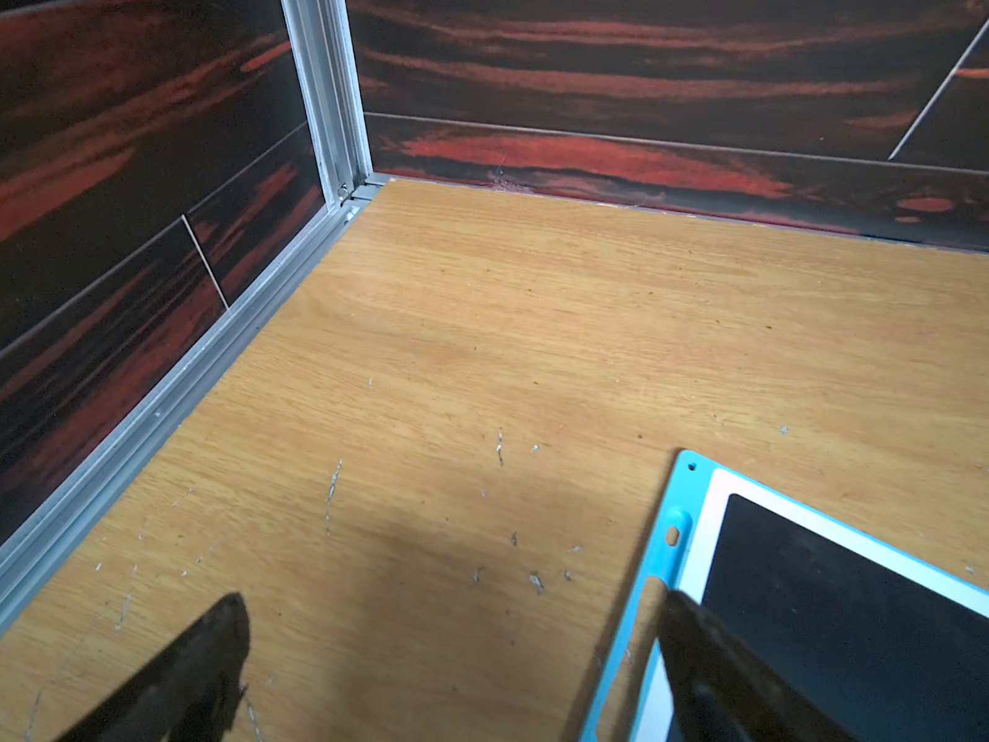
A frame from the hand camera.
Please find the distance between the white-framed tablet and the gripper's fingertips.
Approx. 181 mm.

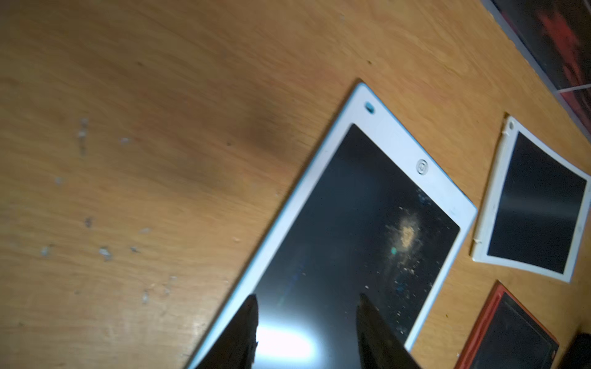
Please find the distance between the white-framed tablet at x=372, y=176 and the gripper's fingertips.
Approx. 122 mm.

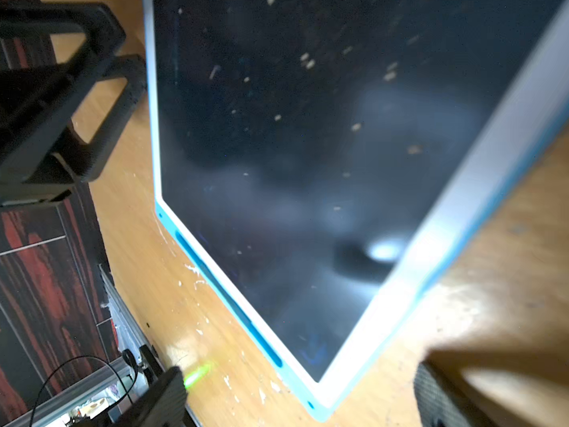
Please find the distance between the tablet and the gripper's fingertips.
Approx. 84 mm.

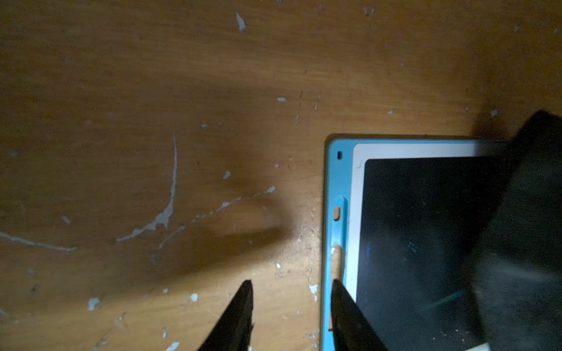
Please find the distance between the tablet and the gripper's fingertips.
Approx. 100 mm.

